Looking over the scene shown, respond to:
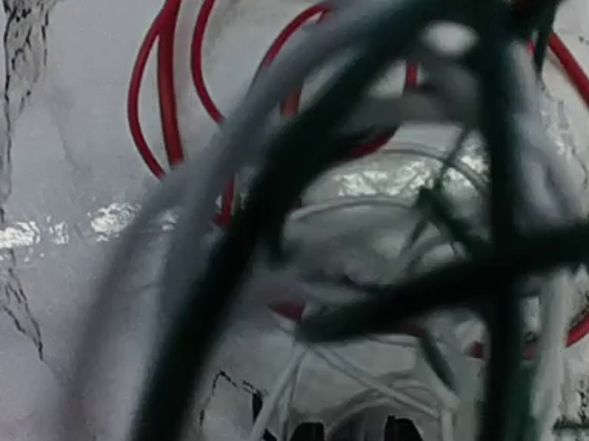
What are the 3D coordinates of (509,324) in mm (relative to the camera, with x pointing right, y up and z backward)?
(44, -22, -101)

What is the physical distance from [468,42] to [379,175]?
3.4 centimetres

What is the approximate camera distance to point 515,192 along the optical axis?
0.101m

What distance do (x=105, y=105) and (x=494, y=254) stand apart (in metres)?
0.085

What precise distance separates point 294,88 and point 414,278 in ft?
0.144

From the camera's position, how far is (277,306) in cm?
10.3

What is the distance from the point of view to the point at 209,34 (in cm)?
10.4

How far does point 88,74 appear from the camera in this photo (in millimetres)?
104

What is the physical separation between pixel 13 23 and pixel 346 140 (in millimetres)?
80

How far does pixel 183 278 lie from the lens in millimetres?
105

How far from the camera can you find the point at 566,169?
10.4 centimetres

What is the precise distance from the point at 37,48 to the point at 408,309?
0.316 feet

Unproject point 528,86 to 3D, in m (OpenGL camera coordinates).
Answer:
(0.050, 0.028, -0.103)

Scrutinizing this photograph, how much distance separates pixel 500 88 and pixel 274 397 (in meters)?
0.078

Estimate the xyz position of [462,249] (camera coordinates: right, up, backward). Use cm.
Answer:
(3.3, -0.6, -10.1)

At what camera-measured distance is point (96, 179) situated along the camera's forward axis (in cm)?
10.4

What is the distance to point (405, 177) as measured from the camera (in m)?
0.101

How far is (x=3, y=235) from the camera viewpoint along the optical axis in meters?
0.105
